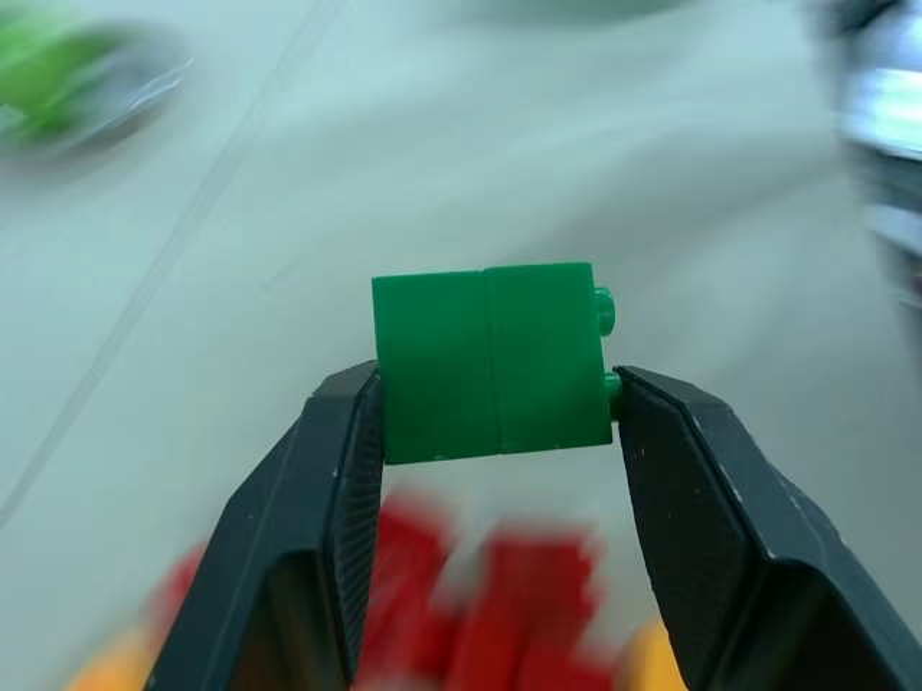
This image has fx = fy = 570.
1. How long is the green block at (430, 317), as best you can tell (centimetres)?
3.1 centimetres
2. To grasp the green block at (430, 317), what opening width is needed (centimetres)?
1.9 centimetres
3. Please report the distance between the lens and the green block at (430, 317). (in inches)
3.9 inches
